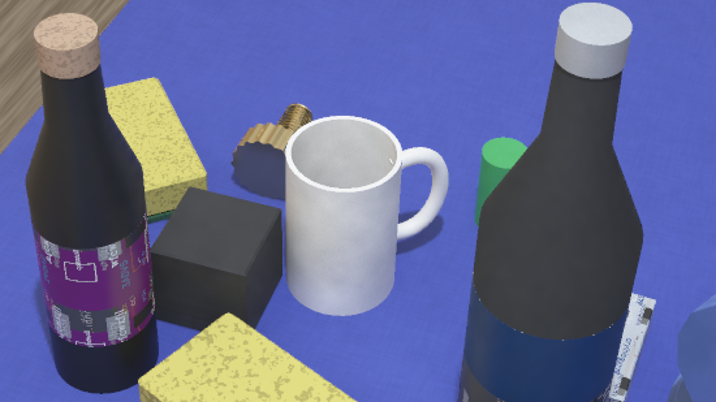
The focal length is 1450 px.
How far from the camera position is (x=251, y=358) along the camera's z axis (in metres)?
0.806

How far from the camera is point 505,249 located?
651mm

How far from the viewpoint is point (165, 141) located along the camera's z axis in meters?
0.945

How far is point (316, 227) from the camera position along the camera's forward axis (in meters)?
0.833

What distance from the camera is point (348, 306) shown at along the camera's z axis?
2.866 ft

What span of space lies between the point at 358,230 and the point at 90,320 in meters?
0.158

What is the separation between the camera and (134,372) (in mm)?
828

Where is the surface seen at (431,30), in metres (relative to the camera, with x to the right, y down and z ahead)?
(0.056, -0.129, 1.096)

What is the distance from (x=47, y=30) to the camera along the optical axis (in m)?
0.695

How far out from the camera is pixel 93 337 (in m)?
0.797

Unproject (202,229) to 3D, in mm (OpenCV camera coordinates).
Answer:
(-90, 17, 845)

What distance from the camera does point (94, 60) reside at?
698 millimetres

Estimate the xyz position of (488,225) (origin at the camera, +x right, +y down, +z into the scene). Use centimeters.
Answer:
(6.0, 1.1, 66.1)
